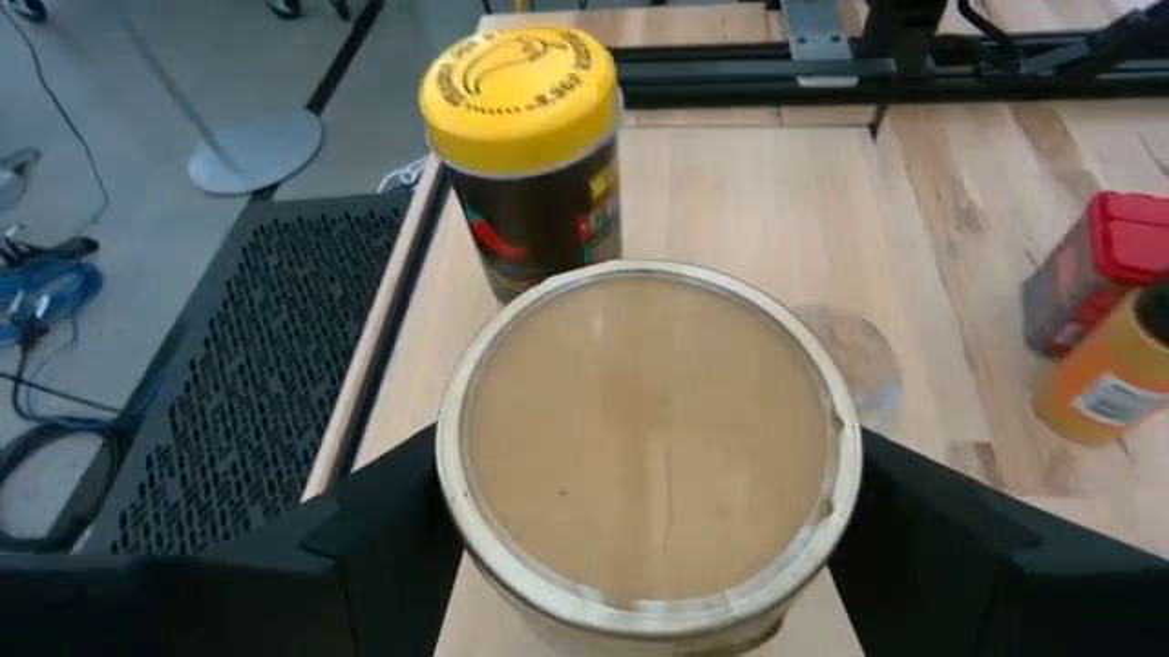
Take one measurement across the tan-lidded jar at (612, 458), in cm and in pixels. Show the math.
Real span ≈ 5.6 cm
Endpoints: (437, 458), (863, 458)
Apparent span = 863 - 437 = 426 px
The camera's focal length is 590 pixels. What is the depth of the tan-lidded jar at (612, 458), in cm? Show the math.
Depth = focal length × real span / apparent span = 590 × 5.6 / 426 = 7.8 cm
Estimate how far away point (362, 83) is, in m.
1.936
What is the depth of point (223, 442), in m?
0.547
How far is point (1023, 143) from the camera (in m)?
0.474
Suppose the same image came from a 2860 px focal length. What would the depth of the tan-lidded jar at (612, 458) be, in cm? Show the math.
Depth = focal length × real span / apparent span = 2860 × 5.6 / 426 = 37.6 cm
